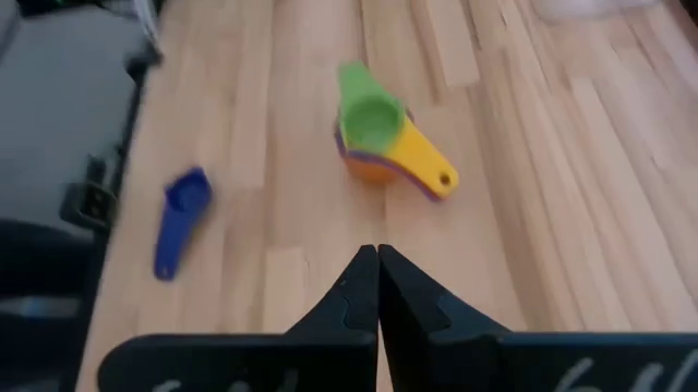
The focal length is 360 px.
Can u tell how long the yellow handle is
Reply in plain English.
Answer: 7.1 centimeters or so.
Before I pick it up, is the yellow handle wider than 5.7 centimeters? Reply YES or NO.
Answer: NO.
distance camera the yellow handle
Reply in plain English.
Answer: The yellow handle sits about 33.8 centimeters away.
